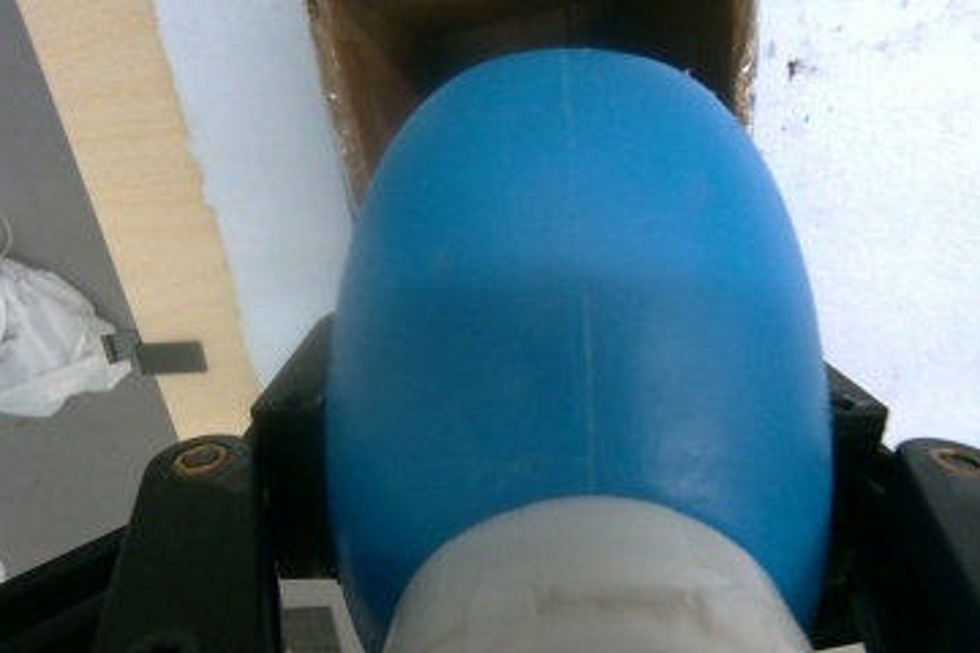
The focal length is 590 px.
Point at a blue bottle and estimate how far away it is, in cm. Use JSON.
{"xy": [581, 357], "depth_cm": 6.4}
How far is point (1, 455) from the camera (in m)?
1.146
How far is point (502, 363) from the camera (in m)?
0.065
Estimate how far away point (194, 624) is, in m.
0.051
